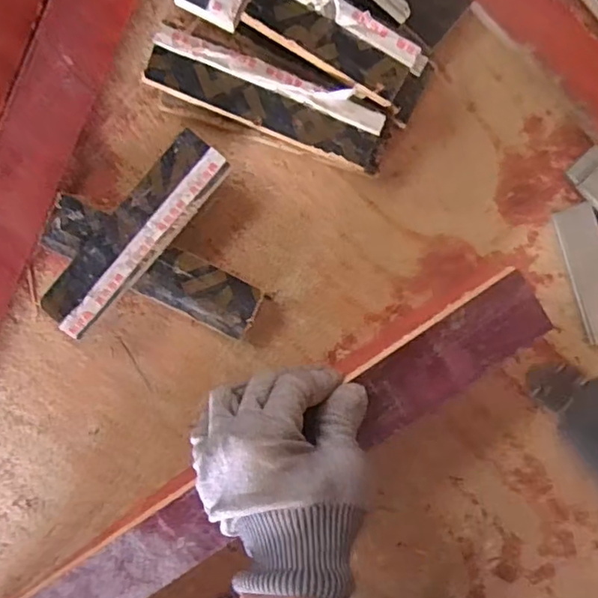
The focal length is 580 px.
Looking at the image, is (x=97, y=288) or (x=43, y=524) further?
(x=43, y=524)

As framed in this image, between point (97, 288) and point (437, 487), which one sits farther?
point (437, 487)

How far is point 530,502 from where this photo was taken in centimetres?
46.6

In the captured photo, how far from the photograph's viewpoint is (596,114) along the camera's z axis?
0.448 m

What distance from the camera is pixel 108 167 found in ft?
1.401

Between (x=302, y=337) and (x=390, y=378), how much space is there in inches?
3.23

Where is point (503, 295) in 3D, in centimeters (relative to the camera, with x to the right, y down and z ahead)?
(13.0, -0.1, 39.1)

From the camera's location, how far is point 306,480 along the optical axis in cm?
32.2

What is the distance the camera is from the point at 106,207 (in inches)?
16.77

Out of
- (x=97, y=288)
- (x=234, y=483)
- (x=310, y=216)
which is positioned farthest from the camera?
(x=310, y=216)

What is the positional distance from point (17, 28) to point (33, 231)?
134 millimetres

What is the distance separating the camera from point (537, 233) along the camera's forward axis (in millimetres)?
452

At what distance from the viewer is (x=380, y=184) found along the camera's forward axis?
44.1cm

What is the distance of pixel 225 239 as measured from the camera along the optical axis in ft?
1.430

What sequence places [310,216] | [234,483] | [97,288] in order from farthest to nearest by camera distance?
[310,216], [97,288], [234,483]

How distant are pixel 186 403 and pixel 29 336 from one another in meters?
0.131

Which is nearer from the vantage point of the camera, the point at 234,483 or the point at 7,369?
the point at 234,483

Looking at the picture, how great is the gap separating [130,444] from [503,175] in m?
0.347

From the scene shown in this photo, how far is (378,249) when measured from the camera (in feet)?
1.455

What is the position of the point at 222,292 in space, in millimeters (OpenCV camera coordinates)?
(-56, -4, 418)

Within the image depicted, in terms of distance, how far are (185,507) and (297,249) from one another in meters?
0.202

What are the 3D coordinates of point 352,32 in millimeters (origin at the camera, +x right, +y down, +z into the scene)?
(33, -168, 390)

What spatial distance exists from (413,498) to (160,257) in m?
0.269
